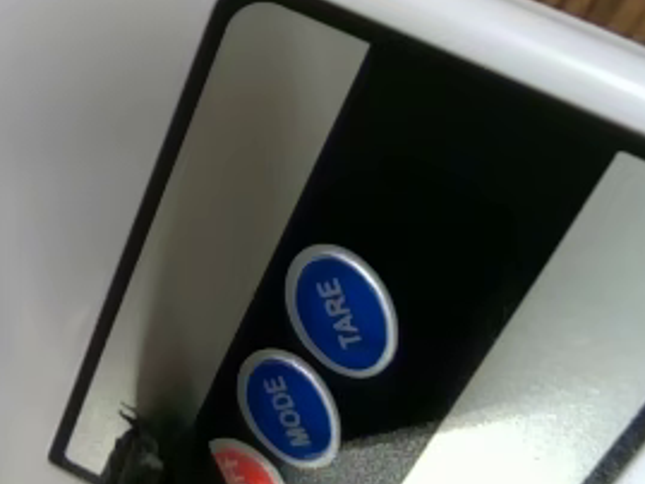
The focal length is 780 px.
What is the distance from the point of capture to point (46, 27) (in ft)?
0.265

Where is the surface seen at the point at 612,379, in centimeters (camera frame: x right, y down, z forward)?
(2.8, 1.3, 8.3)

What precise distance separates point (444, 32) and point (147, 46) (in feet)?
0.097

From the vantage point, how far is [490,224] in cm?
7.9

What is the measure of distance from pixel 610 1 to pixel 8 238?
0.238 feet

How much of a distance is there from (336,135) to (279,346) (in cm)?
2.5

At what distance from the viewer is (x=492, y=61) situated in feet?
0.241

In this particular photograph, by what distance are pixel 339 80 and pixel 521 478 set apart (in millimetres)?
47

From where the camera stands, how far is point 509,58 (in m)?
0.073

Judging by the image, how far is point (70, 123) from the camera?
0.084m

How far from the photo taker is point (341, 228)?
8.2cm

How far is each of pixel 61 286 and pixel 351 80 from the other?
43mm

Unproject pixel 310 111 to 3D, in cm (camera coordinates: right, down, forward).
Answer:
(-0.1, -1.3, 7.8)

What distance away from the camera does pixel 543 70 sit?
73 mm

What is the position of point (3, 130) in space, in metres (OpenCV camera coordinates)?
(-0.037, -0.013, 0.086)

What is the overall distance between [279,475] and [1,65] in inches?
2.29

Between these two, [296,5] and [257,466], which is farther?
[257,466]

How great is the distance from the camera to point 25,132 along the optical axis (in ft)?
0.281

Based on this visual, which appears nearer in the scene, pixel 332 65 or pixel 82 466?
pixel 332 65

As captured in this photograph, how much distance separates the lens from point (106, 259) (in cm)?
8.9
